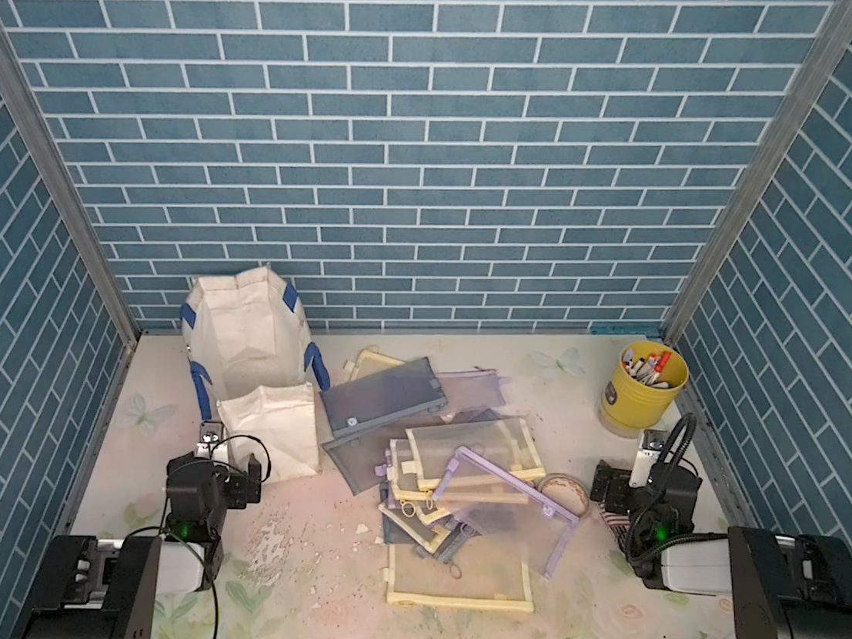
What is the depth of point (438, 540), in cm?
90.8
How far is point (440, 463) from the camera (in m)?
0.96
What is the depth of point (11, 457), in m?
0.87
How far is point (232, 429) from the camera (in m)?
0.86
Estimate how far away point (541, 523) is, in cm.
92.6
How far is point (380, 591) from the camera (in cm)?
87.7
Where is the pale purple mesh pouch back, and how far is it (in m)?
(483, 386), 1.126 m
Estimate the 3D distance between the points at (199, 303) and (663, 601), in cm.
90.0
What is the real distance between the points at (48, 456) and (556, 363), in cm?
97.9
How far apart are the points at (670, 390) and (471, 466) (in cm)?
36.3
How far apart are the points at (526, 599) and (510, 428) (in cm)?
28.7
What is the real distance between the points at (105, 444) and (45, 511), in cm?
15.2
